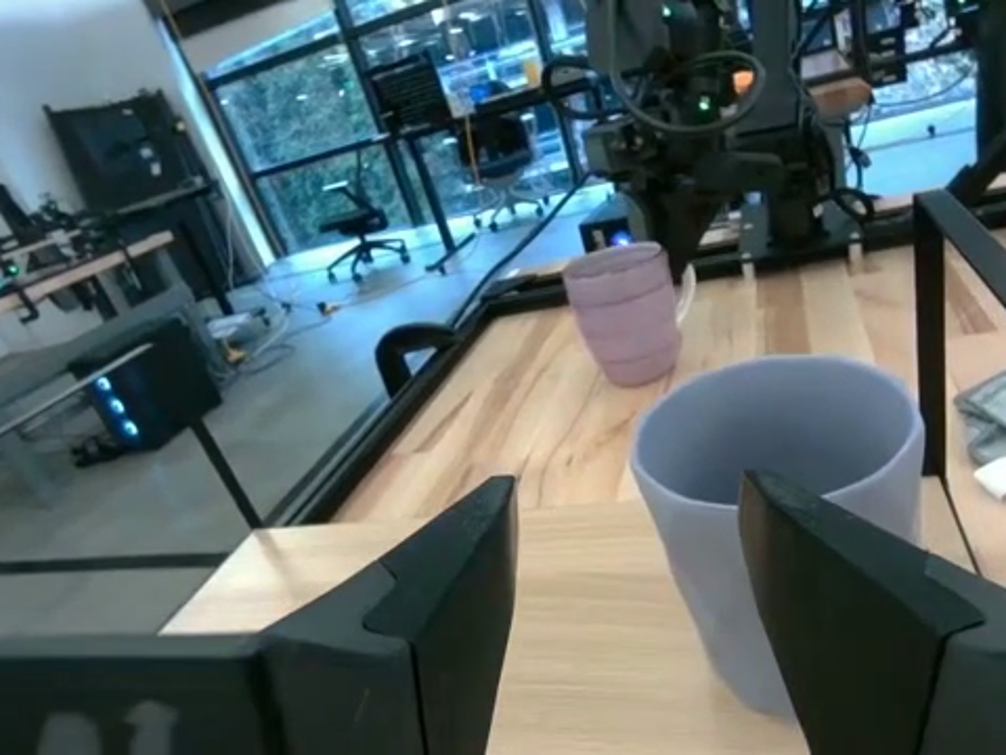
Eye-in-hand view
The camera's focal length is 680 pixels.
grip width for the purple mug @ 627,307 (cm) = 9.8
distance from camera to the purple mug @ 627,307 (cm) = 54.4
